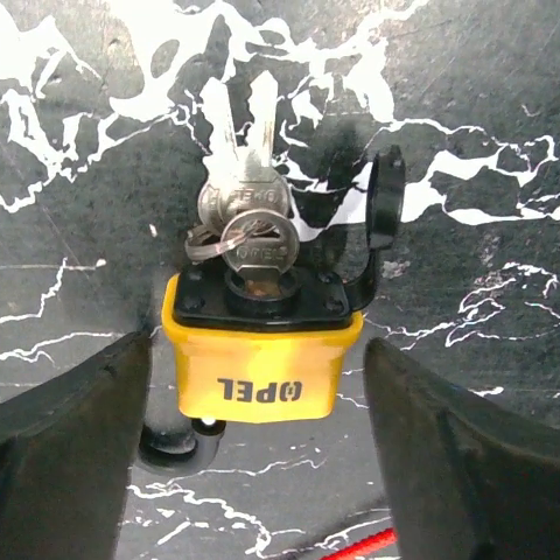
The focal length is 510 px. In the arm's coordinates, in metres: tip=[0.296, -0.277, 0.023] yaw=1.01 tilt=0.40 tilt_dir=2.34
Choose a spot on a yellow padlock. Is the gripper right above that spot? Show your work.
Yellow padlock: at (256, 378)
Spot straight below the gripper: (254, 344)
Gap right in the image ≈ -0.002 m
Gap up in the image ≈ 0.006 m, ignoring height (the point only appears below the landing spot because of the viewpoint)
Image right, in the arm's axes = (cos(yaw), sin(yaw)) = (cos(1.01), sin(1.01)) = (0.532, 0.847)
Image up, in the arm's axes = (-sin(yaw), cos(yaw)) = (-0.847, 0.532)
Move = gap right * image right + gap up * image up = -0.002 * (0.532, 0.847) + 0.006 * (-0.847, 0.532) = (-0.006, 0.001) m
Goal = tip + move = (0.296, -0.277) + (-0.006, 0.001) = (0.290, -0.276) m
Distance to move = sqrt((-0.006)^2 + 0.001^2) = 0.006 m
Lined up (within 0.02 m)? 0.006 < 0.02, so yes
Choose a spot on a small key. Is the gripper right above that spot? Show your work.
Small key: at (259, 259)
Spot straight below the gripper: (254, 344)
Gap right in the image ≈ 0.000 m
Gap up in the image ≈ 0.034 m
Image right, in the arm's axes = (cos(yaw), sin(yaw)) = (cos(1.01), sin(1.01)) = (0.532, 0.847)
Image up, in the arm's axes = (-sin(yaw), cos(yaw)) = (-0.847, 0.532)
Move = gap right * image right + gap up * image up = 0.000 * (0.532, 0.847) + 0.034 * (-0.847, 0.532) = (-0.029, 0.018) m
Goal = tip + move = (0.296, -0.277) + (-0.029, 0.018) = (0.267, -0.259) m
Distance to move = sqrt((-0.029)^2 + 0.018^2) = 0.034 m
Lined up (within 0.02 m)? 0.034 >= 0.02, so no
